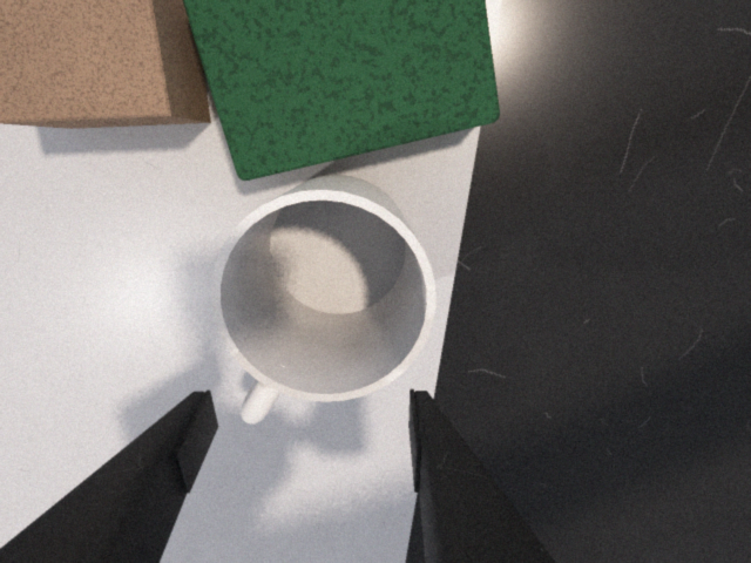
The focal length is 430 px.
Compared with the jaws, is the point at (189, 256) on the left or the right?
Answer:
left
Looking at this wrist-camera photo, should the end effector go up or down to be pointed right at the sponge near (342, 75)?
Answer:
up
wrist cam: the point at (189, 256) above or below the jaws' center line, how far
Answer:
1.6 centimeters up
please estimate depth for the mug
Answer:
22.2 centimeters
